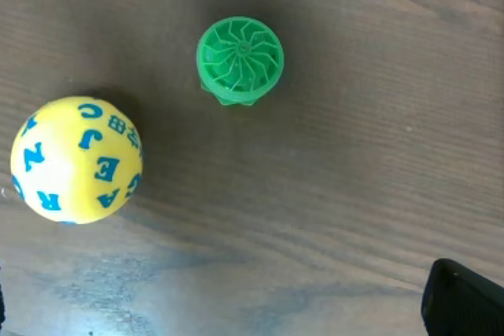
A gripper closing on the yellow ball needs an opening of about 6.2 cm.
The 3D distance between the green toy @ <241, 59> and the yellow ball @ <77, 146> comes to 10.7 cm.
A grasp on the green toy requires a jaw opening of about 5.0 cm.
